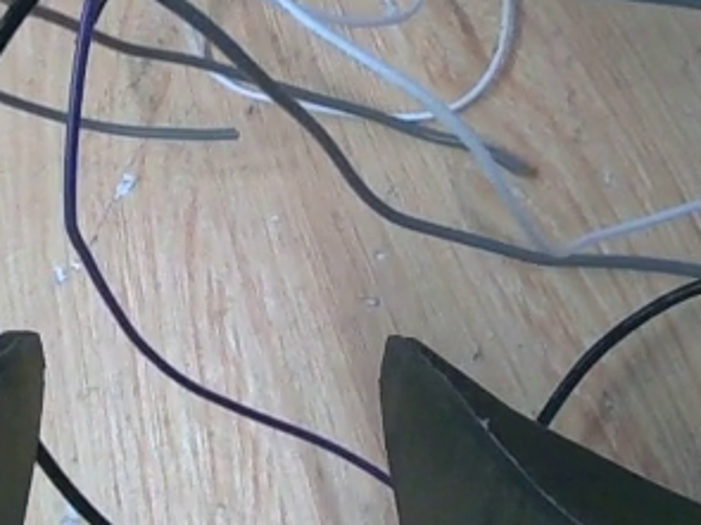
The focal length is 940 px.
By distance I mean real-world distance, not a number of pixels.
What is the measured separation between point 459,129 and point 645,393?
72 mm

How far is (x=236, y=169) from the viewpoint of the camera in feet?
0.778

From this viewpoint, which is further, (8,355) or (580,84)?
(580,84)

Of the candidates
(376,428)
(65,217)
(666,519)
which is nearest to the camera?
(666,519)

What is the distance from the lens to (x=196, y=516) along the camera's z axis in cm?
21.7

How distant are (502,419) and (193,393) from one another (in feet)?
0.426

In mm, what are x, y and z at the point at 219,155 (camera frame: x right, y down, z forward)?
(-34, -28, 239)

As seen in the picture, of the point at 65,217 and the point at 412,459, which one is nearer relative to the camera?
the point at 412,459

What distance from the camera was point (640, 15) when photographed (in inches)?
8.60

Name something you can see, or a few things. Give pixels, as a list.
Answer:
- purple strand [174,371]

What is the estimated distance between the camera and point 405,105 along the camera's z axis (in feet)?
0.751

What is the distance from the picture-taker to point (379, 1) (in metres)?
0.238

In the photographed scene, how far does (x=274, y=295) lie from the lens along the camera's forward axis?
226 mm

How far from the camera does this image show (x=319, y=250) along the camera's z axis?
22.5cm

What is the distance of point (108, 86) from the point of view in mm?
255

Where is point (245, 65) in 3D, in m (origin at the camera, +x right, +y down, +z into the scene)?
(-0.028, -0.052, 0.243)

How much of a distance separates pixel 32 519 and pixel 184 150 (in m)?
0.102

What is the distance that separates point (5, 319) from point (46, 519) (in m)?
0.055
